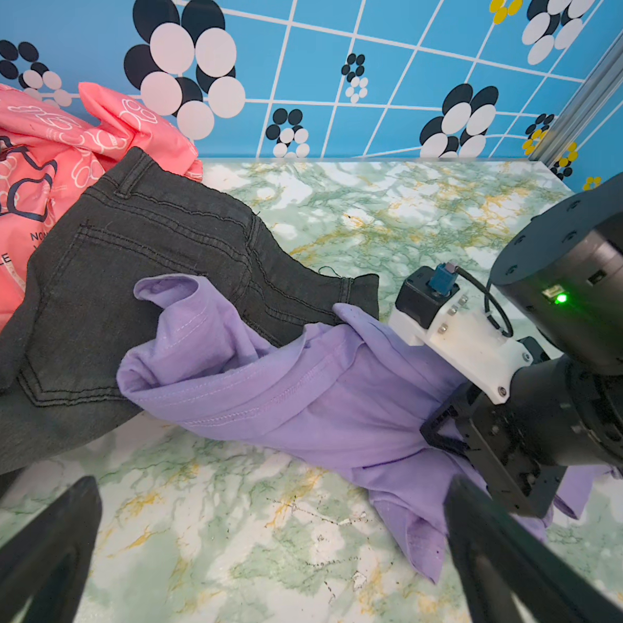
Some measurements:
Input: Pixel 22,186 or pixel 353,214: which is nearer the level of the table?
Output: Pixel 353,214.
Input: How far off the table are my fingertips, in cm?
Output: 21.8 cm.
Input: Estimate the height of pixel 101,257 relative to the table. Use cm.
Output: 8.5 cm.
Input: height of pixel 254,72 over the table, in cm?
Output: 10.1 cm.
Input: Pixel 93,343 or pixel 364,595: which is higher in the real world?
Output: Pixel 93,343.
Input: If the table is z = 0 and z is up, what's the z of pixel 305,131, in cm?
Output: 2.2 cm.
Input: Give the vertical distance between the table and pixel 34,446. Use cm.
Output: 9.2 cm.
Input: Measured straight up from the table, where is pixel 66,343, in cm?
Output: 7.4 cm.
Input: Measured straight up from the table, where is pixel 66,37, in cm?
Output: 12.7 cm.
